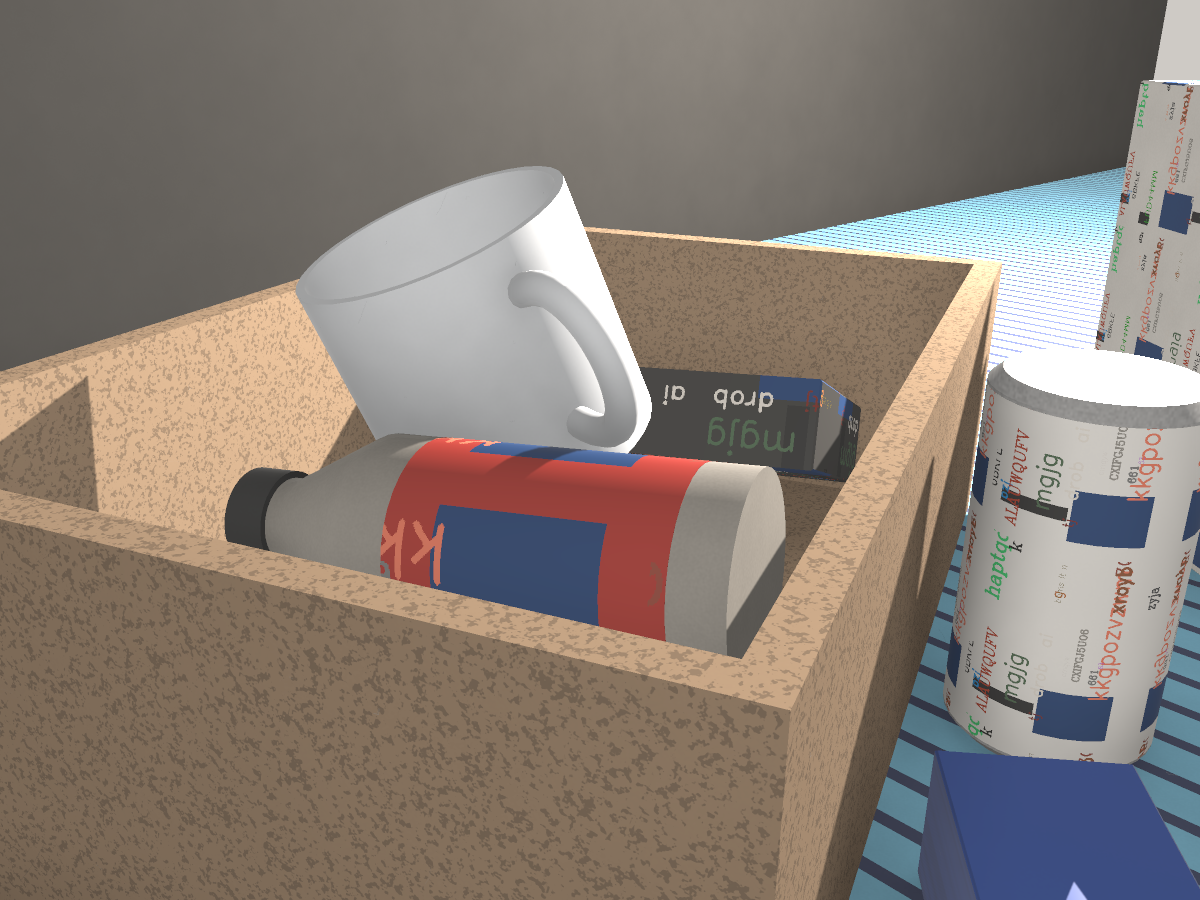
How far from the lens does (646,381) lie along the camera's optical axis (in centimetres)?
45.1

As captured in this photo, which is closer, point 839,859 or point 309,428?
point 839,859

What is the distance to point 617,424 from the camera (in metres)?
0.31

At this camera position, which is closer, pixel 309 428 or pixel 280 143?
pixel 309 428

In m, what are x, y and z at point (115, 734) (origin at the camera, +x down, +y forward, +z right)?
(0.062, 0.243, -0.106)

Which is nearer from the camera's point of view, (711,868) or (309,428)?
(711,868)

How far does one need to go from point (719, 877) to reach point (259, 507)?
0.613 feet

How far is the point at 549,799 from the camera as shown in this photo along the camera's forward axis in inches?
7.77

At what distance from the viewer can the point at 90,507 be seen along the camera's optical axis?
1.168 feet

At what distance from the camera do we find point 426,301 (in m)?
0.31

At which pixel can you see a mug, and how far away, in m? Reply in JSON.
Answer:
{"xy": [480, 320], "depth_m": 0.314}

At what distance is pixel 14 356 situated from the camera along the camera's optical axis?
2.242ft

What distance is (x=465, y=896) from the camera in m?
0.21

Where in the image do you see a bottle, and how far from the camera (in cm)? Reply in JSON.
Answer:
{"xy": [540, 531], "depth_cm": 27.2}

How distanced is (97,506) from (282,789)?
0.566ft

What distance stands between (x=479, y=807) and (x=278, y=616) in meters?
0.05

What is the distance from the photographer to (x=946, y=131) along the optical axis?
4.610 ft

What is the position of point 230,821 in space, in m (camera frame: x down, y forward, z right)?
(0.079, 0.236, -0.079)

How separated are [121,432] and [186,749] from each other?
0.16m
